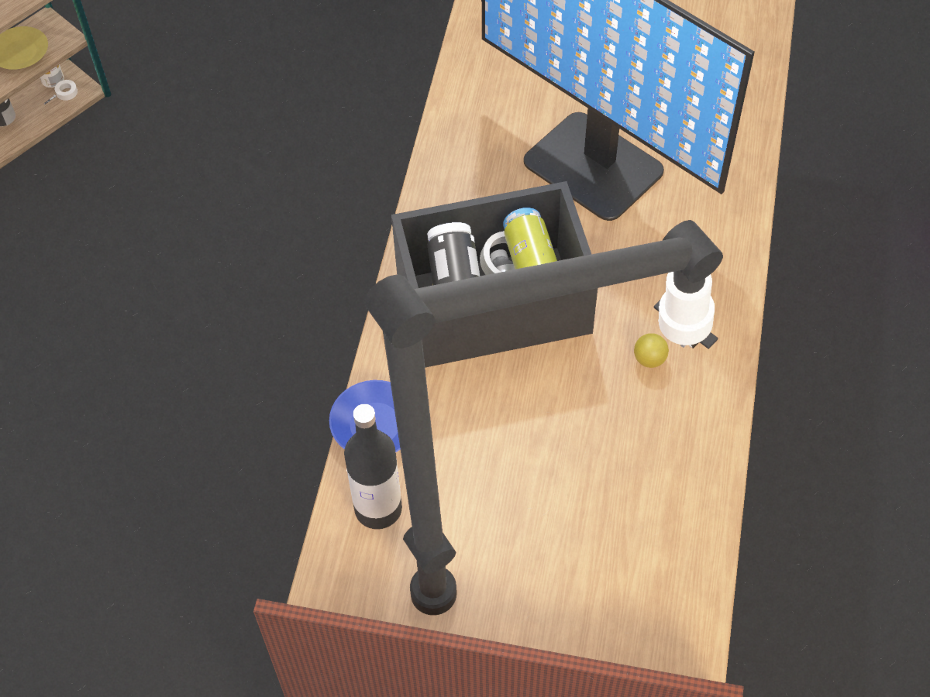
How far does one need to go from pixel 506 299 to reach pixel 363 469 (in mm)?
585

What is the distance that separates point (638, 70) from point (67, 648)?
173.4cm

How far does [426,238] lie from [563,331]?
281mm

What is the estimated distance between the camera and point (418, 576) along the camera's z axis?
2183 mm

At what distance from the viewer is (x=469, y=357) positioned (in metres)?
2.427

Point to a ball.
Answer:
[651, 350]

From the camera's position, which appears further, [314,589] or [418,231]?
[418,231]

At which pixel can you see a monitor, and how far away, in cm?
[628,88], 240.9 cm

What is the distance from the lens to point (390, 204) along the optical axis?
3.707 metres

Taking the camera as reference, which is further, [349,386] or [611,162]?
[611,162]

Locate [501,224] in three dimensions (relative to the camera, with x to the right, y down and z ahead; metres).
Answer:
(0.061, -0.210, 2.453)

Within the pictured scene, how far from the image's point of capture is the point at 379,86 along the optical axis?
3924 millimetres

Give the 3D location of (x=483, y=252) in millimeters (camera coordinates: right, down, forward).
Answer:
(31, -162, 2414)

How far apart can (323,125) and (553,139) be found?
1.315 m

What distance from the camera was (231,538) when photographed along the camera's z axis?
126.36 inches

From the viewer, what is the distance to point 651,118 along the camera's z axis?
2419 mm

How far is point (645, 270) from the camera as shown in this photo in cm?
173.3

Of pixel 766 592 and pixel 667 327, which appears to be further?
pixel 766 592

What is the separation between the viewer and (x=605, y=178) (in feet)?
8.599
